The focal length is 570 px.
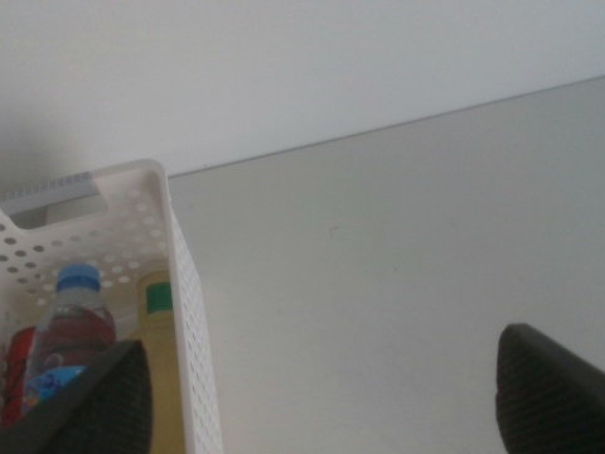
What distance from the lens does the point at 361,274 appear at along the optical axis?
524 millimetres

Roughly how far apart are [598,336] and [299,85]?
13.49 inches

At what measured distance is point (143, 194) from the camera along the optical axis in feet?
1.483

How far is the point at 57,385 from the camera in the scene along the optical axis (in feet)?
1.291

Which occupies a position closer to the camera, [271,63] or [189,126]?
[271,63]

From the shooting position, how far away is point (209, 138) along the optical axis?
0.590 meters

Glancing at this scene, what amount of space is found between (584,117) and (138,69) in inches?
17.64

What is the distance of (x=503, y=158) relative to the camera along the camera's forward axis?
578 mm

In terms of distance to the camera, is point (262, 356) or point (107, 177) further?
point (262, 356)

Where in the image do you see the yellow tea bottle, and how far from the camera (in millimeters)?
(161, 366), 427 millimeters

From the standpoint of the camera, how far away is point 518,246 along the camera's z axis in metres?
0.514

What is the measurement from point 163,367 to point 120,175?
14.8cm

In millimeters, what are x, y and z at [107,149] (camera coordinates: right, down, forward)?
(-196, -78, 580)

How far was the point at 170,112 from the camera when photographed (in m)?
0.556

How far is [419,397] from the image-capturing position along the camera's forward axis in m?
0.448

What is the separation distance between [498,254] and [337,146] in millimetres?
211

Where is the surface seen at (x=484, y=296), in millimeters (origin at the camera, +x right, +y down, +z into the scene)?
(157, 60, 490)

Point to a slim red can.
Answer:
(20, 377)

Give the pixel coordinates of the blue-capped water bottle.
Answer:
(73,334)

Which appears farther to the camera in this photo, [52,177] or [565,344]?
[52,177]
